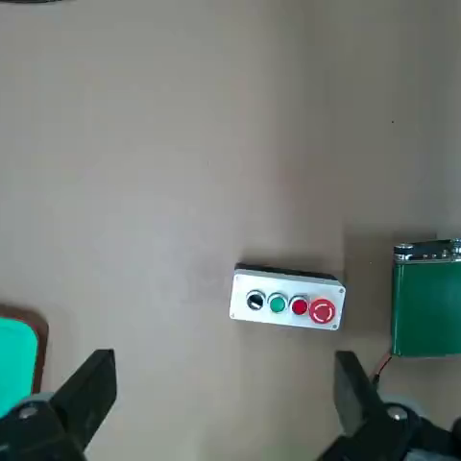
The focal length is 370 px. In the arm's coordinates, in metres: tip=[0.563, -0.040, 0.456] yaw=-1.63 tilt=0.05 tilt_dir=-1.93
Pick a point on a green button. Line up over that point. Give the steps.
Green button: pixel (277, 304)
Going straight down, the gripper lands at: (234, 227)
Error right in the picture: about 0.063 m
Error up in the picture: about -0.108 m
Picture right, in the arm's axes = (cos(yaw), sin(yaw)) = (cos(-1.63), sin(-1.63)) = (-0.059, -0.998)
Picture up, in the arm's axes = (-sin(yaw), cos(yaw)) = (0.998, -0.059)
Move = error right * picture right + error up * picture up = 0.063 * (-0.059, -0.998) + (-0.108) * (0.998, -0.059) = (-0.112, -0.057) m
Target = tip + move = (0.563, -0.040) + (-0.112, -0.057) = (0.451, -0.097) m
Distance to move = sqrt((-0.112)^2 + (-0.057)^2) = 0.126 m
Already lined up (within 0.02 m)? 0.126 >= 0.02, so no
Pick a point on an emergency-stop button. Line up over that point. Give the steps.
Emergency-stop button: pixel (321, 309)
Going straight down, the gripper lands at: (234, 227)
Error right in the picture: about 0.127 m
Error up in the picture: about -0.114 m
Picture right, in the arm's axes = (cos(yaw), sin(yaw)) = (cos(-1.63), sin(-1.63)) = (-0.059, -0.998)
Picture up, in the arm's axes = (-sin(yaw), cos(yaw)) = (0.998, -0.059)
Move = error right * picture right + error up * picture up = 0.127 * (-0.059, -0.998) + (-0.114) * (0.998, -0.059) = (-0.121, -0.120) m
Target = tip + move = (0.563, -0.040) + (-0.121, -0.120) = (0.442, -0.160) m
Distance to move = sqrt((-0.121)^2 + (-0.120)^2) = 0.170 m
Already lined up (within 0.02 m)? 0.170 >= 0.02, so no
